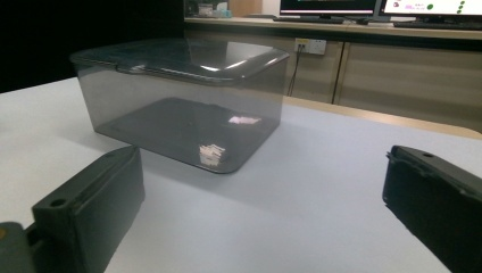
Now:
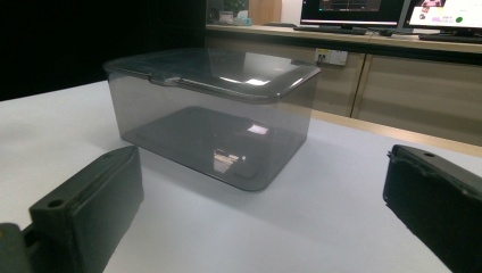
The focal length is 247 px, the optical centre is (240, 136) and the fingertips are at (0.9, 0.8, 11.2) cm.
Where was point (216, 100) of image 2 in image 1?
[183, 87]
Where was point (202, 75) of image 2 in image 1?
[169, 62]
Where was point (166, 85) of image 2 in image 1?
[133, 73]
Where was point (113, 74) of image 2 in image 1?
[80, 65]
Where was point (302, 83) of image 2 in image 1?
[270, 67]
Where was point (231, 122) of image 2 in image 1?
[200, 107]
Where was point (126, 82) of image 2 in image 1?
[94, 73]
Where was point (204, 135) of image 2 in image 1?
[175, 123]
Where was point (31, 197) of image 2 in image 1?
out of view
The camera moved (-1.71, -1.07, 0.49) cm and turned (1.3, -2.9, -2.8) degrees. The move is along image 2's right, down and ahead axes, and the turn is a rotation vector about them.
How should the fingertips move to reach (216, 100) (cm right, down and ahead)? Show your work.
Match in image 1: (183, 87)
Lens distortion: small
With the camera's turn undone = (183, 87) rotated by (-1.3, 2.9, 2.8) degrees = (199, 91)
Disparity in x = 199 - 216 = -17 px
Pixels from centre = 199 - 240 = -41 px
Depth = (focal length × move right - pixels from centre × move ahead) / disparity = (247 × (-1.71) - (-41) × 0.49) / (-17) = (-422.37 - (-20.09)) / (-17) = -402.28 / (-17) = 23.7 cm
Right of the camera = (x - centre x) × depth / focal length = (216 - 240) × 23.7 / 247 = -2.3 cm
Down from the camera = (y - centre y) × depth / focal length = (100 - 136) × 23.7 / 247 = -3.5 cm
From the fingertips = (right, down, depth) - fingertips = (-2.3, -3.5, 23.7) - (0.9, 0.8, 11.2) = (-3.2, -4.3, 12.5) cm
Between the fingers? no
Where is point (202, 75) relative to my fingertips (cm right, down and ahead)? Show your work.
Match in image 1: (169, 62)
Lens distortion: small
With the camera's turn undone = (169, 62) rotated by (-1.3, 2.9, 2.8) degrees = (186, 66)
Disparity in x = 186 - 202 = -16 px
Pixels from centre = 186 - 240 = -54 px
Depth = (focal length × move right - pixels from centre × move ahead) / disparity = (247 × (-1.71) - (-54) × 0.49) / (-16) = (-422.37 - (-26.46)) / (-16) = -395.91 / (-16) = 24.7 cm
Right of the camera = (x - centre x) × depth / focal length = (202 - 240) × 24.7 / 247 = -3.8 cm
Down from the camera = (y - centre y) × depth / focal length = (75 - 136) × 24.7 / 247 = -6.1 cm
From the fingertips = (right, down, depth) - fingertips = (-3.8, -6.1, 24.7) - (0.9, 0.8, 11.2) = (-4.7, -6.9, 13.5) cm
Between the fingers? no
